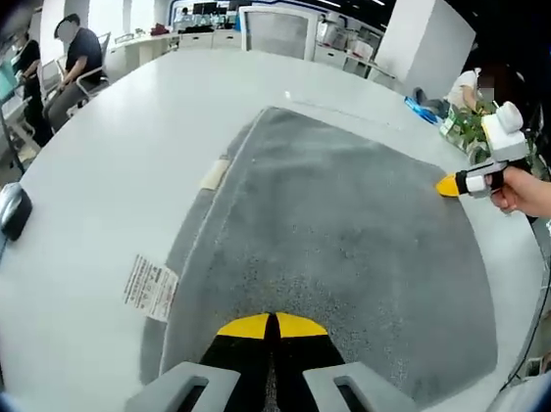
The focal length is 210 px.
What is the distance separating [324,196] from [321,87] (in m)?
0.422

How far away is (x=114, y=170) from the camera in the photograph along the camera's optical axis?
0.172 meters

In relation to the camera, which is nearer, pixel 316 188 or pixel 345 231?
pixel 345 231

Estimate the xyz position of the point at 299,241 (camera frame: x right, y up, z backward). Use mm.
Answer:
(17, -25, -147)

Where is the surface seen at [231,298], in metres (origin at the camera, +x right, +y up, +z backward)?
(-0.027, -0.056, -0.115)

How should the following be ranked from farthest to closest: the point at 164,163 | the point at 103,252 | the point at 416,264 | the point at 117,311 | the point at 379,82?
the point at 379,82 → the point at 164,163 → the point at 416,264 → the point at 103,252 → the point at 117,311

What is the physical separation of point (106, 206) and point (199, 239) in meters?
0.103

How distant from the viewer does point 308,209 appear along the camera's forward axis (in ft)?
0.538

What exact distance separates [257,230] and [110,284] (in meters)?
0.120

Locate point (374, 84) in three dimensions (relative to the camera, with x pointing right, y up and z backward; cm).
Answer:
(45.7, 58.2, -77.8)

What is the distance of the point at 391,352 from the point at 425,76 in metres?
3.671

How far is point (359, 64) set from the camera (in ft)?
10.878

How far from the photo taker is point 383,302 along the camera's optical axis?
12.2cm

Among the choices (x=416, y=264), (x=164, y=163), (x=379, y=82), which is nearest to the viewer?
(x=416, y=264)

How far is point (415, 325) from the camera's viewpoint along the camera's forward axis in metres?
0.112

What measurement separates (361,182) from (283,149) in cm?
8.7

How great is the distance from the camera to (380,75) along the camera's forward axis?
276.1cm

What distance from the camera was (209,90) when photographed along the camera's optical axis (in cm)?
33.3

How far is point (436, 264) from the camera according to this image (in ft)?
0.510

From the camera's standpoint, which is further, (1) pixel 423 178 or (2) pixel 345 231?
(1) pixel 423 178

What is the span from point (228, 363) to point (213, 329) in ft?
0.156

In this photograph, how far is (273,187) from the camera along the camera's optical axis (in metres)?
0.176
